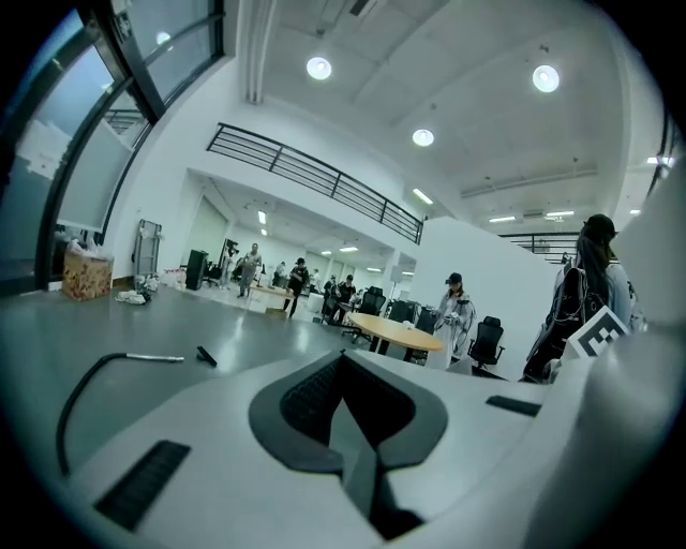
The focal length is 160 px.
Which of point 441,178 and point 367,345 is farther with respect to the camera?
point 441,178

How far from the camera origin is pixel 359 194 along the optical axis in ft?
12.803

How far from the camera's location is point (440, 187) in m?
4.838

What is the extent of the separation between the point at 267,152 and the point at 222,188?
1.377m

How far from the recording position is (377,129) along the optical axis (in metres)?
3.548

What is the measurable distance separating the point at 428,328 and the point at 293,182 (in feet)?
13.728

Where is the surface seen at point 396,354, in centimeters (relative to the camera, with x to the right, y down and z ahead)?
(107.3, 161.6, 287.7)

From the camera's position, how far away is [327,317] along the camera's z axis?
14.111 ft

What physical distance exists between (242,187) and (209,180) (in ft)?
3.549

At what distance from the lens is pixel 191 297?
7.433 ft

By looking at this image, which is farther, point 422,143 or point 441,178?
point 441,178

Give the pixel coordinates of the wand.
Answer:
(149, 357)

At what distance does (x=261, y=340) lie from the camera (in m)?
1.927

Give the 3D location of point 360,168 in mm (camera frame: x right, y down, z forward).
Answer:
(520, -2721, 3855)

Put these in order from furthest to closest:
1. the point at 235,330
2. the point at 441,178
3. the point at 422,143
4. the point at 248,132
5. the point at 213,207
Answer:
the point at 441,178
the point at 213,207
the point at 422,143
the point at 248,132
the point at 235,330

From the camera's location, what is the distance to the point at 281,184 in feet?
9.738

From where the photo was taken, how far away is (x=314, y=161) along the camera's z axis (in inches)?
127.28

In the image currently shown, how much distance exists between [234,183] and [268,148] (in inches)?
40.47
